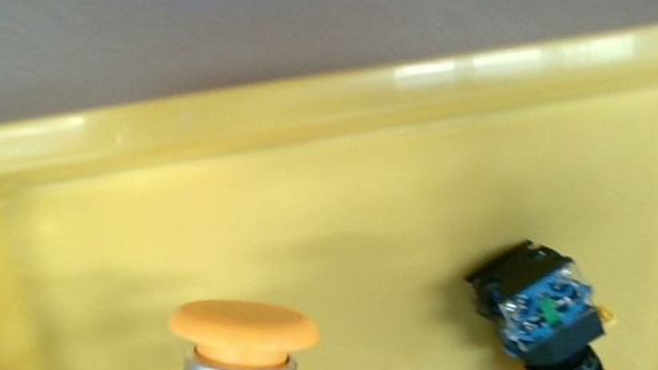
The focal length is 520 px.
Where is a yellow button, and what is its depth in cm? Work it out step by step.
Location: (244, 330)
Edges: (170, 330), (318, 339)
Apparent size = √((318 - 170)² + (339 - 330)²) = 148 px
Real size ≈ 3.9 cm
Distance from the camera = focal length × real size / apparent size = 520 × 3.9 / 148 = 13.7 cm
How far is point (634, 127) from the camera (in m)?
0.216
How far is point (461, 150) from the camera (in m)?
0.207
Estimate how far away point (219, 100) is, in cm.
16.2
